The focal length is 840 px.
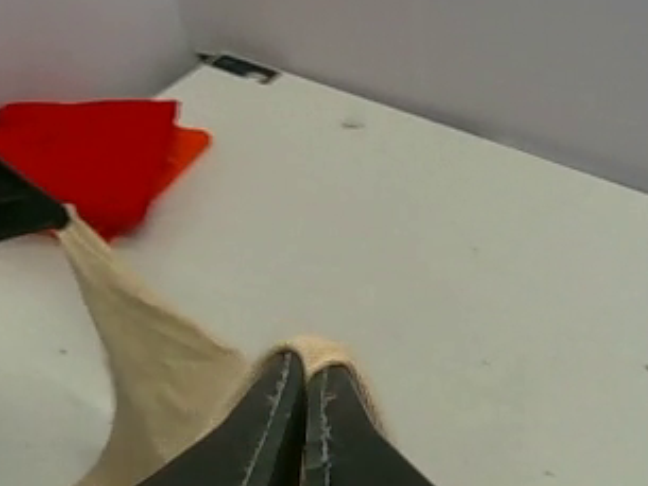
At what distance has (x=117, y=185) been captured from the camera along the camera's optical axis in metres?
0.879

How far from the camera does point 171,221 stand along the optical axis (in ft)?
2.990

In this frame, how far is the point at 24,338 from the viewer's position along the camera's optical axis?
80.2cm

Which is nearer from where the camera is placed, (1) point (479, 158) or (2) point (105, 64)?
(1) point (479, 158)

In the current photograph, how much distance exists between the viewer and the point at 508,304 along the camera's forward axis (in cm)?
76.9

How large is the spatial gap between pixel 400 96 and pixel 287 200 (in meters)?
0.215

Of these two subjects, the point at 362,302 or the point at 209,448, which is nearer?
the point at 209,448

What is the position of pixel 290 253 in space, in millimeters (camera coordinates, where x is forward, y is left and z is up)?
(853, 34, -12)

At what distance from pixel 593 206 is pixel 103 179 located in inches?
20.20

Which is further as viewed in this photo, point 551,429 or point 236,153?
point 236,153

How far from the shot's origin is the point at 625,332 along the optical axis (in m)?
0.730

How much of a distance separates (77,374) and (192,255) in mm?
175

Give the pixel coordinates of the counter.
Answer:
(553, 315)

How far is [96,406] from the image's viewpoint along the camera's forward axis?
73.2 cm

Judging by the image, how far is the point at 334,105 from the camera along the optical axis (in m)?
1.051

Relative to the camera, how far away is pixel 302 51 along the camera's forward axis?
3.555 feet

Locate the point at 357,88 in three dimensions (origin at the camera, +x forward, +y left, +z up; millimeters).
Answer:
(1061, -43, 194)

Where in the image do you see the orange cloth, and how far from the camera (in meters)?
(188, 145), 0.987 meters

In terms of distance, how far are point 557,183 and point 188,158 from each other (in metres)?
0.419

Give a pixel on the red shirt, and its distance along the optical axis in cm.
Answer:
(88, 158), 91.0 cm

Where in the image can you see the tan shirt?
(149, 368)
